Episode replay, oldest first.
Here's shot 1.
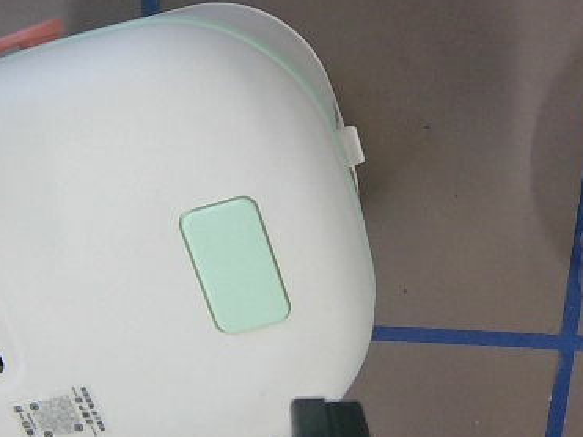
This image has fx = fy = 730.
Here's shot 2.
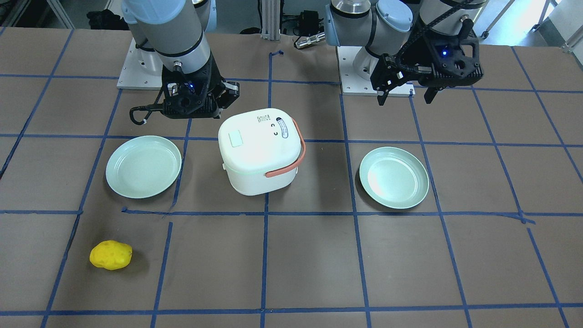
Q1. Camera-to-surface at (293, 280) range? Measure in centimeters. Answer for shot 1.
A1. 23.8

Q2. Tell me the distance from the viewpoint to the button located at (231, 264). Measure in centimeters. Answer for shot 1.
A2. 23.3

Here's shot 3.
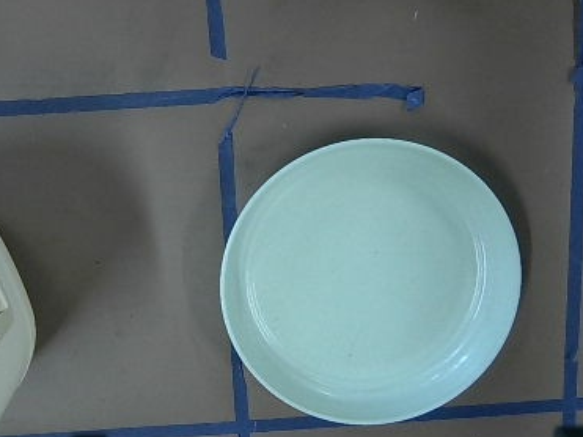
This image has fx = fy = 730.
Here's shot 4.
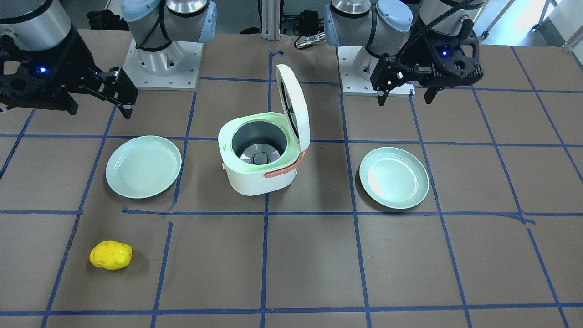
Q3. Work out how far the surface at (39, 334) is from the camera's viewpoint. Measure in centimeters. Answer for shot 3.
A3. 50.9

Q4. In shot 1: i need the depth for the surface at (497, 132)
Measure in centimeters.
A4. 39.8

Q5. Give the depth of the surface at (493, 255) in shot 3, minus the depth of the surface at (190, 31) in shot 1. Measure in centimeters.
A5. 25.7

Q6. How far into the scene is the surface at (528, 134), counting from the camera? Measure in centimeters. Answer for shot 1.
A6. 39.7

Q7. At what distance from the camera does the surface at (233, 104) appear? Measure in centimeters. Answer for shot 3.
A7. 47.3

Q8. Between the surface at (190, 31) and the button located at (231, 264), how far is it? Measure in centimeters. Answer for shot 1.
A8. 7.7

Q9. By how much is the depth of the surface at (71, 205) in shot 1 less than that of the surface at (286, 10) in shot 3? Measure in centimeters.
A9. 23.0

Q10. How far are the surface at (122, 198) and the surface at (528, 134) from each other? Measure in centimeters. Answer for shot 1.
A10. 25.3

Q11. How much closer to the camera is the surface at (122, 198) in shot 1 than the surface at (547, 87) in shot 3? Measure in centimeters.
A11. 25.2

